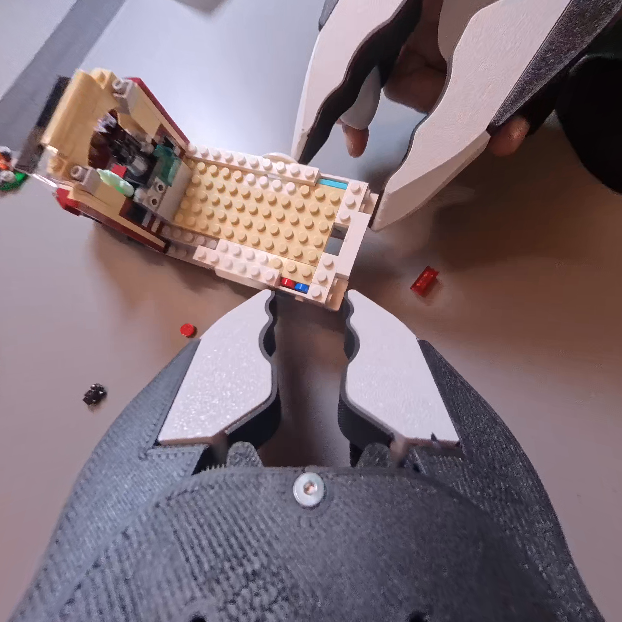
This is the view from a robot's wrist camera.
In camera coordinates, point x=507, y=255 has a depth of 16 centimetres.
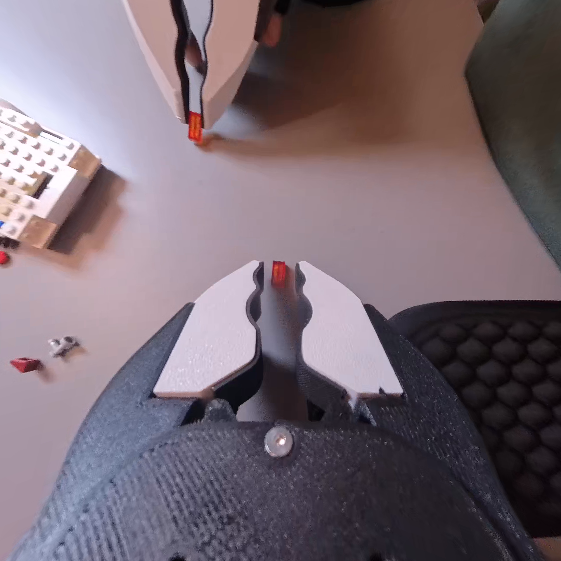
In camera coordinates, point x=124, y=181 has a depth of 15 centimetres.
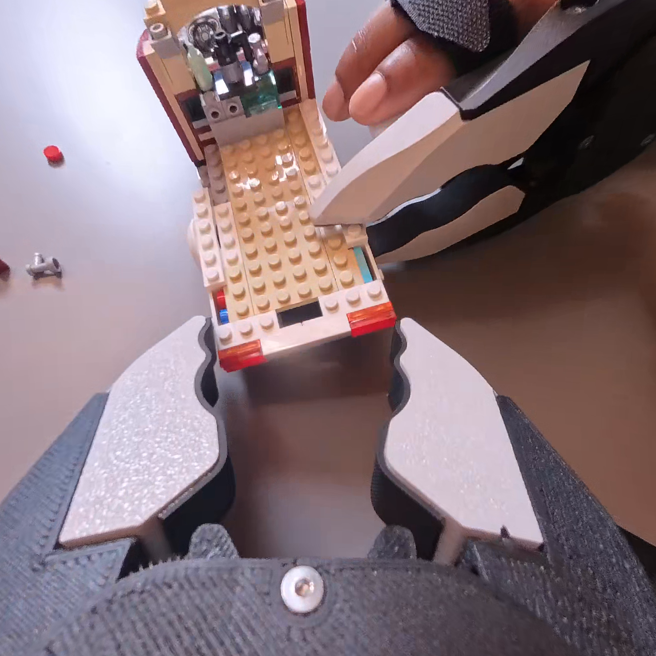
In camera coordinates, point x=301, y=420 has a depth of 15 centimetres.
